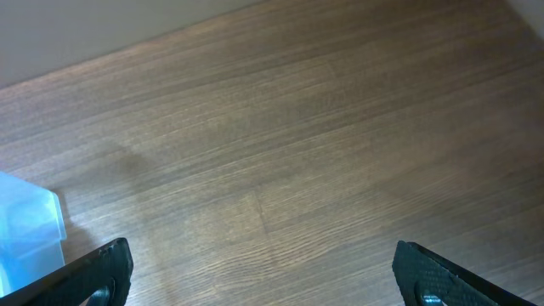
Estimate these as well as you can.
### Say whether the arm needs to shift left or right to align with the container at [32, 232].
Left.

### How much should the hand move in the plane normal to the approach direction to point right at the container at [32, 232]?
Left by 0.241 meters / down by 0.118 meters.

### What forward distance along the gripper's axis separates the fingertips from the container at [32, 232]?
Approx. 0.145 meters.

